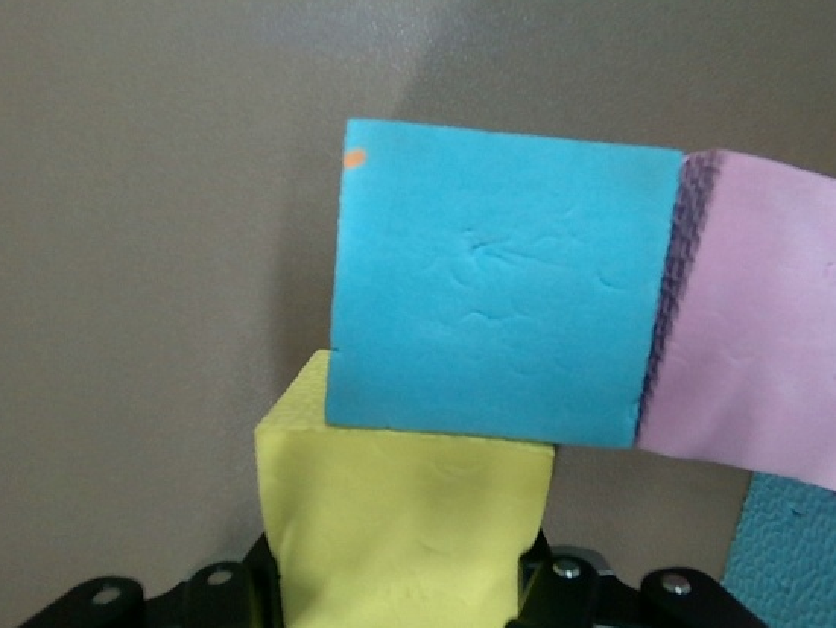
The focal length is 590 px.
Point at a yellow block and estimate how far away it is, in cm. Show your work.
Pixel: (399, 531)
Edge pixels: (262, 505), (543, 505)
Span in pixels = 543 − 262 = 281 px
Actual span ≈ 5.5 cm
Distance = focal length × actual span ÷ span in pixels = 590 × 5.5 ÷ 281 = 11.5 cm
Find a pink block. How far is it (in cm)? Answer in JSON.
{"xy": [794, 374], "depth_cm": 10.9}
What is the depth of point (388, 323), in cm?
10.7
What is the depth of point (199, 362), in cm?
17.4
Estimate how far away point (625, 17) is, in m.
0.16
